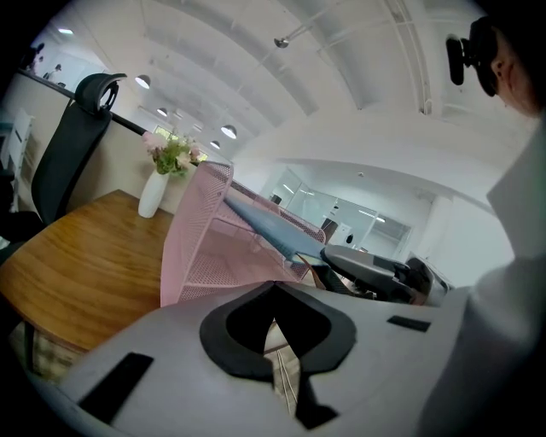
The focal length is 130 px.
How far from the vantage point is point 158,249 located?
298 mm

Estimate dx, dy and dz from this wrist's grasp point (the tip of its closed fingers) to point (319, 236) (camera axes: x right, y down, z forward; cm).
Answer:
(9.0, -1.3, 15.7)

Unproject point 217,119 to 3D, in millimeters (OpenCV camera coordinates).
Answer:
(-2109, -3676, 3865)

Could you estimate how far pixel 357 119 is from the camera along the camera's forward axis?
173.5cm

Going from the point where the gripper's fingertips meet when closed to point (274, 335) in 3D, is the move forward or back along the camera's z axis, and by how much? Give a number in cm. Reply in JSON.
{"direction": "forward", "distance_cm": 15.7}

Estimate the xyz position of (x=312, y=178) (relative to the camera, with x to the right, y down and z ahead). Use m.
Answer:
(1.251, -1.271, 3.986)

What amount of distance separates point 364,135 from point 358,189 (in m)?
1.746

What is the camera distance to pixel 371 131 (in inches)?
58.64

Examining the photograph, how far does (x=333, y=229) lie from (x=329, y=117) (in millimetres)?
2396

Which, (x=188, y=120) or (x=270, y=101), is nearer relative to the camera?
(x=270, y=101)

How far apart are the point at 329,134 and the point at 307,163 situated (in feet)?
2.356

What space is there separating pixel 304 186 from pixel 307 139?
1.823 meters

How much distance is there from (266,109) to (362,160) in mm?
3183

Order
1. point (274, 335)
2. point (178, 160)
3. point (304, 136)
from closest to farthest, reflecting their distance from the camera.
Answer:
point (274, 335)
point (178, 160)
point (304, 136)

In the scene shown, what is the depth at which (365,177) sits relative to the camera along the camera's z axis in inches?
110.33

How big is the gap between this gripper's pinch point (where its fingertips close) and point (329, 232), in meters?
1.709

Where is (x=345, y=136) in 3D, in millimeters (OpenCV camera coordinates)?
(1208, -1380, 1820)

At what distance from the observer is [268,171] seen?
10.976 feet

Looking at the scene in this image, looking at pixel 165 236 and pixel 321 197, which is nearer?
pixel 165 236

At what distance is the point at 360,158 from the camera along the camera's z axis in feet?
5.014

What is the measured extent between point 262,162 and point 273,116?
4.845 feet

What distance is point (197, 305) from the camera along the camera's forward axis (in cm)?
6.0

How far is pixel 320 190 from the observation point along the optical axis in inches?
150.34

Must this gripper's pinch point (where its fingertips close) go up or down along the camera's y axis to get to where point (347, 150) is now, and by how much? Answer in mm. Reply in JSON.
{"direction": "up", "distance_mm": 1102}

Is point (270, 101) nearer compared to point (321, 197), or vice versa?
point (270, 101)

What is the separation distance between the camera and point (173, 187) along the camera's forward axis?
0.481 metres

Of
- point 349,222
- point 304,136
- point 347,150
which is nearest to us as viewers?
point 347,150
